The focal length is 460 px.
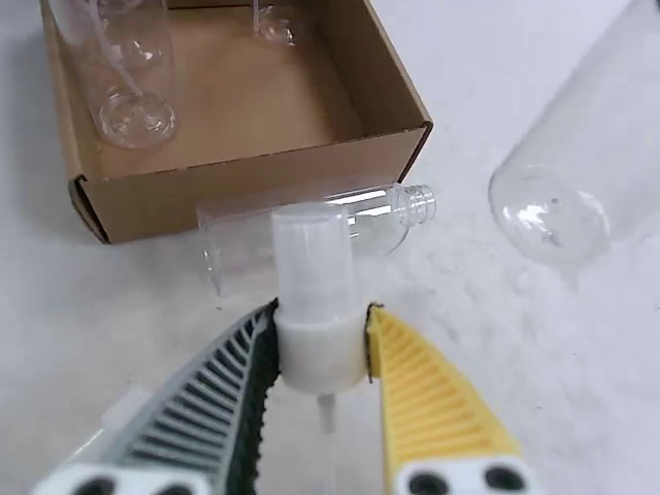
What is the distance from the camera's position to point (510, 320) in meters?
0.240

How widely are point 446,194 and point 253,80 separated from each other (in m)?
0.143

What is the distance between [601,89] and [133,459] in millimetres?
380

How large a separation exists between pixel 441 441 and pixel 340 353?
0.130ft

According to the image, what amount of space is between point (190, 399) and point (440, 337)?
16.0 centimetres

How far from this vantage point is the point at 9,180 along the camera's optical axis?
0.237 m

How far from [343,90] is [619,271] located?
20.0cm

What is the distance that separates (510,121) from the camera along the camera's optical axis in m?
0.310

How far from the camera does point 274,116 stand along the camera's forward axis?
0.954ft

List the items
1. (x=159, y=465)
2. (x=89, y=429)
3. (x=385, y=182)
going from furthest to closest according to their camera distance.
(x=385, y=182) → (x=89, y=429) → (x=159, y=465)

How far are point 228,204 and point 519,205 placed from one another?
170mm

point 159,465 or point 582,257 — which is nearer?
point 159,465

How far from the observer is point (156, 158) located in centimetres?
26.1

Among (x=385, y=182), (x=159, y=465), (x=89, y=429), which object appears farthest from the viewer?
(x=385, y=182)

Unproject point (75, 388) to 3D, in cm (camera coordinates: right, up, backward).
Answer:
(-10.6, -5.8, -19.4)

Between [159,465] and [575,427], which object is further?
[575,427]

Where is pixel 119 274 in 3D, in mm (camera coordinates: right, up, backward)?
(-101, -13, -222)

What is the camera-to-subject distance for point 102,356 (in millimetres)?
202

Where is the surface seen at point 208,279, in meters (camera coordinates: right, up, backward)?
(-0.059, -0.015, -0.225)

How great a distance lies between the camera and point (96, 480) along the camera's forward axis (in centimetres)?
7.3

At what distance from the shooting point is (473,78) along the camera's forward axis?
323 millimetres

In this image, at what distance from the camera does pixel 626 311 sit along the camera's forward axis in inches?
9.98
